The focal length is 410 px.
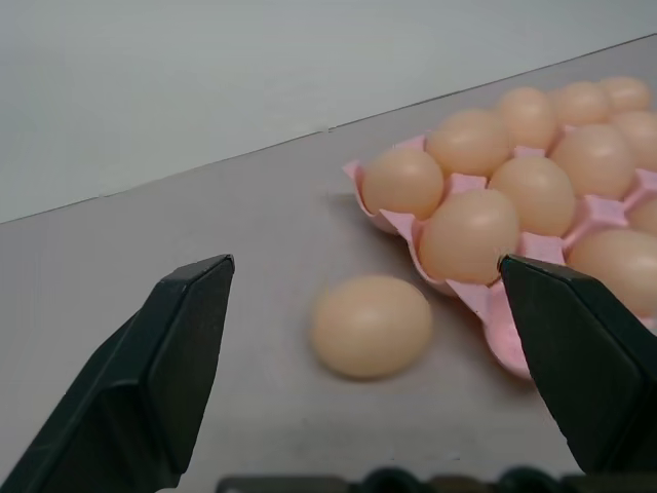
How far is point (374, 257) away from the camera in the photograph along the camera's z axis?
200 millimetres

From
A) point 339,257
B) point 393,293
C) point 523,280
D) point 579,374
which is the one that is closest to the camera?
point 579,374

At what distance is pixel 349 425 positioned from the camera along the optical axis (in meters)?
0.140

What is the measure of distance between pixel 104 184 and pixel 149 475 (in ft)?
0.766

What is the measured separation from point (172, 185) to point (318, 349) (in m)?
0.158

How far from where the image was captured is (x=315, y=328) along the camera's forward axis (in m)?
0.156

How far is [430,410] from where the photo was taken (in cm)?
14.5

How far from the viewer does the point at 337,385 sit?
5.90 inches

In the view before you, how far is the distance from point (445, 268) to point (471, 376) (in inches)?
1.72

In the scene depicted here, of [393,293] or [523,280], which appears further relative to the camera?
[393,293]

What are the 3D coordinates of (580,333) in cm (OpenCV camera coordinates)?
(4.5, 1.5, 7.1)

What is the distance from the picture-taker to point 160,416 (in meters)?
0.062

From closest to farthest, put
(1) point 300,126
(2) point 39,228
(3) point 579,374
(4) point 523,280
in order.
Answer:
(3) point 579,374
(4) point 523,280
(2) point 39,228
(1) point 300,126

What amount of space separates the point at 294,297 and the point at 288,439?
61 mm

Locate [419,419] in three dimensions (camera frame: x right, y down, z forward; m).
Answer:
(0.032, 0.061, 0.143)

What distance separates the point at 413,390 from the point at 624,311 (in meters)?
0.094

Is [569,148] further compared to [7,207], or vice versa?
[7,207]

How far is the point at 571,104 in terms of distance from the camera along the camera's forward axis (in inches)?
9.38

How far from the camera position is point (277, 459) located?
13.0 centimetres

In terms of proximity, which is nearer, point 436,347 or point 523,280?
point 523,280

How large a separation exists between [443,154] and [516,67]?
9.20 inches

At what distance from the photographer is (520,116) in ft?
0.726

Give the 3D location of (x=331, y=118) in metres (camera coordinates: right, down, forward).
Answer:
(0.002, -0.093, 0.288)
